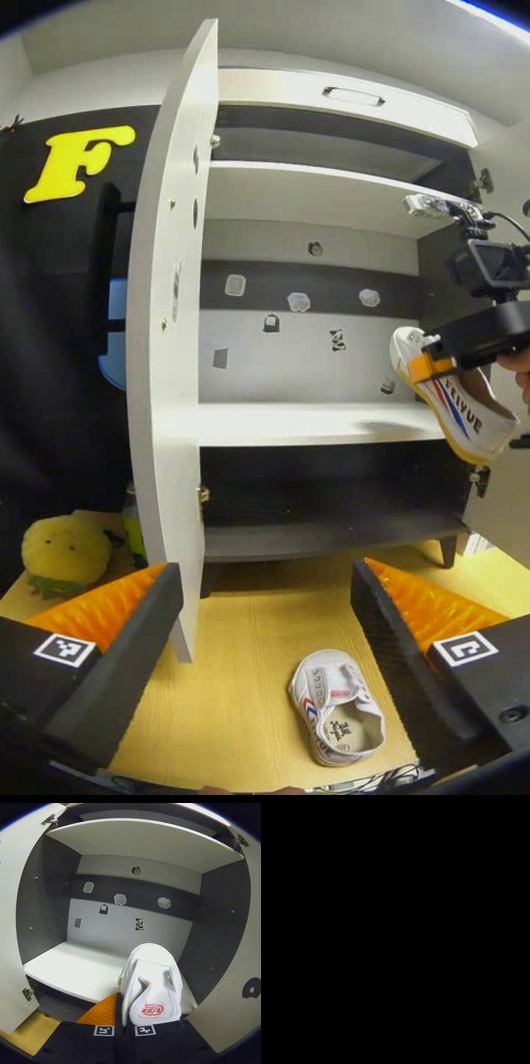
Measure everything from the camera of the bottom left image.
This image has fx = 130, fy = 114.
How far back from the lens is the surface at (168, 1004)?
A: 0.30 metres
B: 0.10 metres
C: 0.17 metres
B

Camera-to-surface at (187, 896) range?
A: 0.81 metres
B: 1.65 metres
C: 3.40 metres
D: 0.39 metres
D

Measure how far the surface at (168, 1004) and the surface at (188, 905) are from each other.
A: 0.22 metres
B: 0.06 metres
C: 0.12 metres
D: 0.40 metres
D

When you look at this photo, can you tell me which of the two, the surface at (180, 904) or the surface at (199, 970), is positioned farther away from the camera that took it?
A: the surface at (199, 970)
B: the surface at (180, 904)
B

